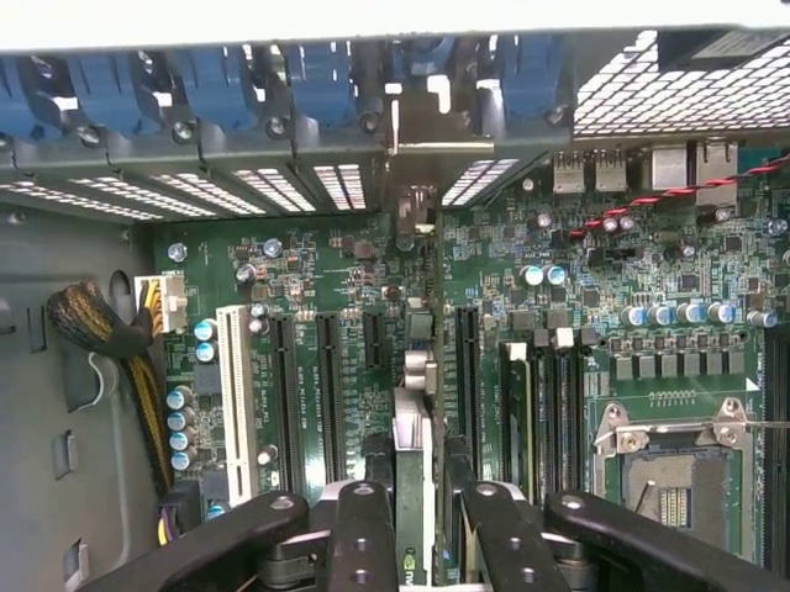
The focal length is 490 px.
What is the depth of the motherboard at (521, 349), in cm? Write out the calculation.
Actual size ~ 26.4 cm
Edges: (187, 322), (763, 370)
Size in pixels = sqrt((763 - 187)**2 + (370 - 322)**2) = 578 px
Distance from the camera = focal length * actual size / size in pixels = 490 * 26.4 / 578 = 22.4 cm
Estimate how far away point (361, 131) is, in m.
0.107
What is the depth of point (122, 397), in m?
0.194
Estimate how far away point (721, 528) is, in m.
0.226
